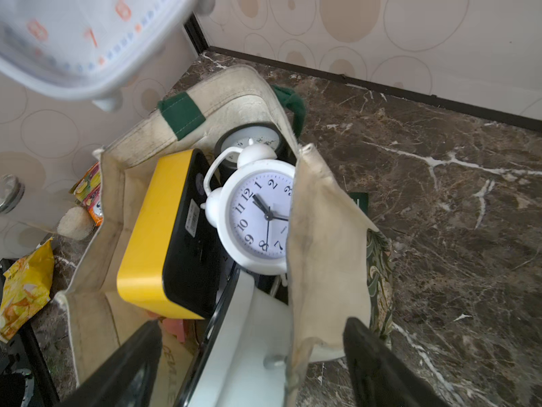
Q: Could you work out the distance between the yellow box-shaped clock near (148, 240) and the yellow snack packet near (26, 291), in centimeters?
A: 43.6
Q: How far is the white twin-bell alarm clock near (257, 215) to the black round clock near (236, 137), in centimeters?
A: 11.4
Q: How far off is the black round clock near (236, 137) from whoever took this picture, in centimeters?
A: 26.4
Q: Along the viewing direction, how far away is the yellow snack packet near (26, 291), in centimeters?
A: 38.6
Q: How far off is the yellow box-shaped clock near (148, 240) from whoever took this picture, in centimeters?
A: 17.4
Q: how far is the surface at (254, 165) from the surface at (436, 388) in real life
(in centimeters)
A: 29.3
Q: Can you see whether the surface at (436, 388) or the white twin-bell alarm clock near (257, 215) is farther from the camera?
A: surface at (436, 388)
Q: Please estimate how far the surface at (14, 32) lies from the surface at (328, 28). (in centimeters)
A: 48.5
